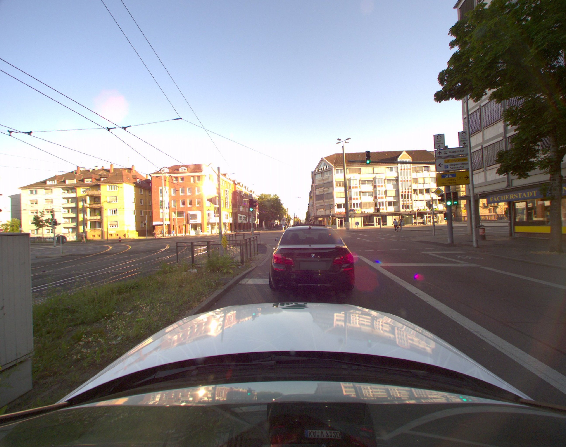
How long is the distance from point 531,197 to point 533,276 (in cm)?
925

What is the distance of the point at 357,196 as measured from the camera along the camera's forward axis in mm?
55908

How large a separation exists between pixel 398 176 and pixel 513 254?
5338 cm

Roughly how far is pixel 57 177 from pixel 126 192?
927 inches

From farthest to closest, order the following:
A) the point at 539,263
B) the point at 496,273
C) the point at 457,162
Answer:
the point at 457,162
the point at 539,263
the point at 496,273

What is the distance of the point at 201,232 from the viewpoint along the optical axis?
197 feet

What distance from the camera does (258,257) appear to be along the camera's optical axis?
918cm

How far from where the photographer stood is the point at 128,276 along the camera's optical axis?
22.8 ft

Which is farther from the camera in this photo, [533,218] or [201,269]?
[533,218]

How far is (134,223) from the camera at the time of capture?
60273 millimetres

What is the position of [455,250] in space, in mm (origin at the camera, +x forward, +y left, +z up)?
(10719, -8532, -1383)

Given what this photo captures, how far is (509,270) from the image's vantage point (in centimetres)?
625

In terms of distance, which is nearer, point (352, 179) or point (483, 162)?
point (483, 162)

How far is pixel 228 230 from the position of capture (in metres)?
66.1

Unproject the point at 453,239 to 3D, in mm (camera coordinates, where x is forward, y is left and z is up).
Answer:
(14734, -11598, -1172)

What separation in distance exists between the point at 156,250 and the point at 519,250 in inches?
827

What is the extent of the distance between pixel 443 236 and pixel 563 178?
25.8ft

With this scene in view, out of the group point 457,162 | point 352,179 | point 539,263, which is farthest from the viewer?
point 352,179

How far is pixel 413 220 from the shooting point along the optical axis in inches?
2208

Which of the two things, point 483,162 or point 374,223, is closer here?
point 483,162

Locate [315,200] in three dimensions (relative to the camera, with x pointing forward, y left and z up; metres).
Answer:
(60.77, -8.21, 6.27)

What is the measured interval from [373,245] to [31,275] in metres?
13.8

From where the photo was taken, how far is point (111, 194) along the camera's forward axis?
185ft
